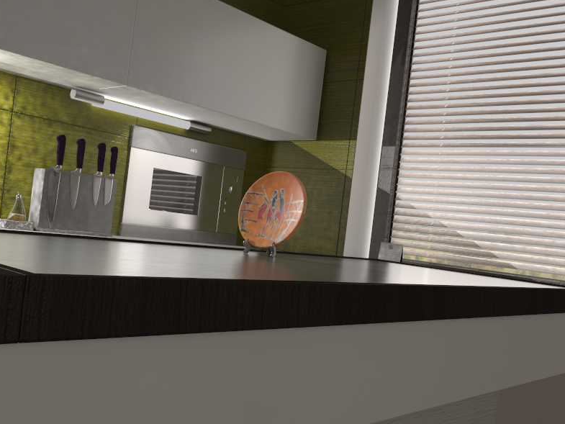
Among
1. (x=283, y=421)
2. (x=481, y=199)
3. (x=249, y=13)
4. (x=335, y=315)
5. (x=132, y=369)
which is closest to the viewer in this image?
(x=132, y=369)

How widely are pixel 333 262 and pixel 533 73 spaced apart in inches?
459

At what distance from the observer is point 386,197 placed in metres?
2.95

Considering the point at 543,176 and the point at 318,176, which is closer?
the point at 318,176

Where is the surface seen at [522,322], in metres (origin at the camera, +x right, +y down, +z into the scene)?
(0.47, 0.22, 1.25)

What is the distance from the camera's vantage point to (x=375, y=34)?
2.96 m

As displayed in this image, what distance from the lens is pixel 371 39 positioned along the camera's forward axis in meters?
2.93

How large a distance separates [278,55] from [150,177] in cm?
77

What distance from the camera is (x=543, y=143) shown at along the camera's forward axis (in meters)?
2.53

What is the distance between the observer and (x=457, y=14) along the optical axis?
1169cm

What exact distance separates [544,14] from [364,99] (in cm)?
81

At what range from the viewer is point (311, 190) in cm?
306

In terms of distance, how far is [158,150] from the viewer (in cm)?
277

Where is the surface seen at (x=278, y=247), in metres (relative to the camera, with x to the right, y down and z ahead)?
(-0.02, 0.18, 3.16)

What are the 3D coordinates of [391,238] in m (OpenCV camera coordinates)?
(0.51, 0.12, 2.96)

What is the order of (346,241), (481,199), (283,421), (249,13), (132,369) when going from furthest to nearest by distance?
(481,199) > (249,13) > (346,241) > (283,421) > (132,369)

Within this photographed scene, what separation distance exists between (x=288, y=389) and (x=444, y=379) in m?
0.39

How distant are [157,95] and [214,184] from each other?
72cm

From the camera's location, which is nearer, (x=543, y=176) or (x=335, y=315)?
(x=335, y=315)

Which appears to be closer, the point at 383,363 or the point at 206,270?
the point at 206,270

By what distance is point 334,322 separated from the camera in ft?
2.61

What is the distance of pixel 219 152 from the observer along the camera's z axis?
3026mm

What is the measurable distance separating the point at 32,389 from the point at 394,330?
21.1 inches
